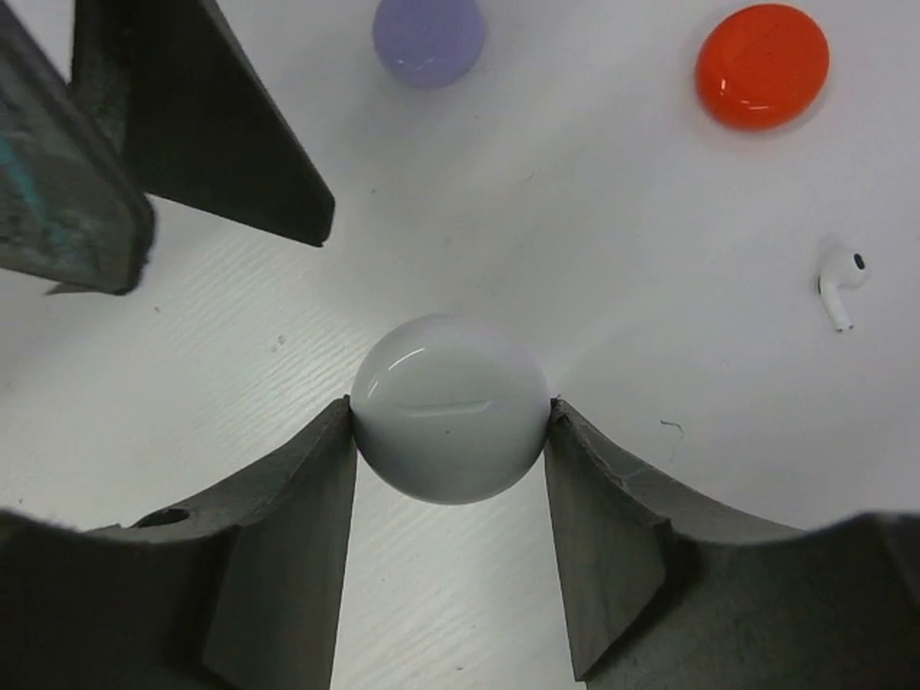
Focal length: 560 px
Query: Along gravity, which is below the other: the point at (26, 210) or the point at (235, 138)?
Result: point at (235, 138)
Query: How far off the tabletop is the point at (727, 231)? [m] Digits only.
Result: 0.000
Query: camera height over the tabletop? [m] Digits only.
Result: 0.244
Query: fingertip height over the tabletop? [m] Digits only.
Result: 0.096
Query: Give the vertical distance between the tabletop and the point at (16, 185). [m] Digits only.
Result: 0.184
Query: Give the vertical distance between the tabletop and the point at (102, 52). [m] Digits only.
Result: 0.127
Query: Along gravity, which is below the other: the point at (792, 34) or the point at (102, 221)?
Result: point at (792, 34)
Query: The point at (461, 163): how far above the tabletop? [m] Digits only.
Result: 0.000
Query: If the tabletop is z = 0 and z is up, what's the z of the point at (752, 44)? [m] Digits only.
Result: 0.020
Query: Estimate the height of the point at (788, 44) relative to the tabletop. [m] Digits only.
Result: 0.020
